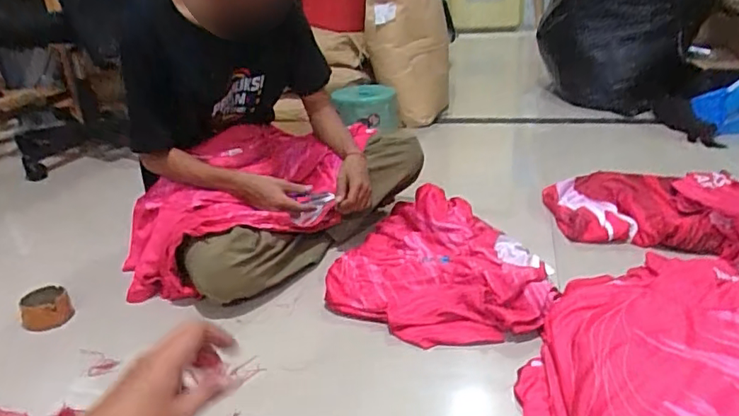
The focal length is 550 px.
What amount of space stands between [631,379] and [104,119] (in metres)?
2.329

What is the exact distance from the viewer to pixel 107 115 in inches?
93.52

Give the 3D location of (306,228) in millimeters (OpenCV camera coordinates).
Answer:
(-138, 46, 1217)

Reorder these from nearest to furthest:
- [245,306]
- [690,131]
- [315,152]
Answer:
[245,306]
[315,152]
[690,131]

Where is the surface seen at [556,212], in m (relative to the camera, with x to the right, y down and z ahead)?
(0.485, 0.012, 1.433)

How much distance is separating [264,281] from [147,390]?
0.598 metres

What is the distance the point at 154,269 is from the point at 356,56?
1802 millimetres

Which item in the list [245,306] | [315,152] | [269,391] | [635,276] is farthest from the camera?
[315,152]

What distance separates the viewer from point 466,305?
3.163 feet

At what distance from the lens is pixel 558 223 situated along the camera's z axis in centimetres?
141.7

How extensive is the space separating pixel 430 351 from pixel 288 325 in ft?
0.872

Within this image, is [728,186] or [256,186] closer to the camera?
[256,186]

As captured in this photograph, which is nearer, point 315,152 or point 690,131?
point 315,152

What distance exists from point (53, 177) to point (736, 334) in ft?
7.523

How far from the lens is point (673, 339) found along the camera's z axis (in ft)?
2.591

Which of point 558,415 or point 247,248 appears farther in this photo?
point 247,248

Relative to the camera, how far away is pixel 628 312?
83.7 centimetres

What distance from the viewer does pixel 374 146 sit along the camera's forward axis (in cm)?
139.1

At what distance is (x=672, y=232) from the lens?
1.285 m

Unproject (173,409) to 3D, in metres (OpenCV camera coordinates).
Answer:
(-0.156, 0.161, 0.441)

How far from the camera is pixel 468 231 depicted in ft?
3.965

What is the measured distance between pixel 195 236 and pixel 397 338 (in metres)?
0.432

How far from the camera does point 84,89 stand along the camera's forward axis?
95.42 inches
